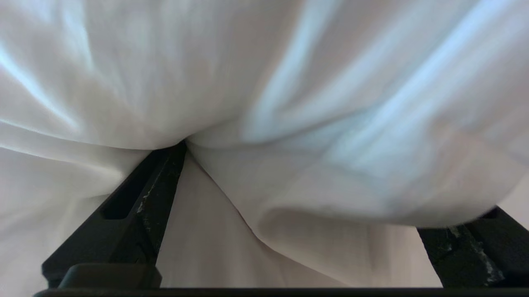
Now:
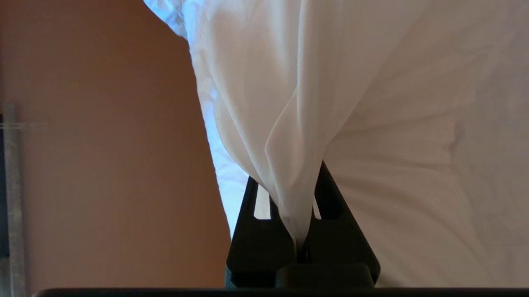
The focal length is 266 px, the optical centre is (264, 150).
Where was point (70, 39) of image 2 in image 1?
out of view
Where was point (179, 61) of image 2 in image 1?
out of view
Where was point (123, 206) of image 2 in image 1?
out of view
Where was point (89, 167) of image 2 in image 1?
out of view
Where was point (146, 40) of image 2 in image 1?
out of view
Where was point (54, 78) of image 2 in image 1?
out of view
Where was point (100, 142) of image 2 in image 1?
out of view
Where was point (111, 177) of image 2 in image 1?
out of view
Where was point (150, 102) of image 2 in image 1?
out of view
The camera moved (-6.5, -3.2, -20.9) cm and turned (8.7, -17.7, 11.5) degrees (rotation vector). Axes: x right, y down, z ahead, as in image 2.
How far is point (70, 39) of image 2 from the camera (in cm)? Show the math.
Match in image 1: out of view, so can't triangulate
Depth ≈ 142.3 cm
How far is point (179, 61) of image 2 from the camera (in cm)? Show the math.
Match in image 1: out of view, so can't triangulate
Depth ≈ 182.3 cm
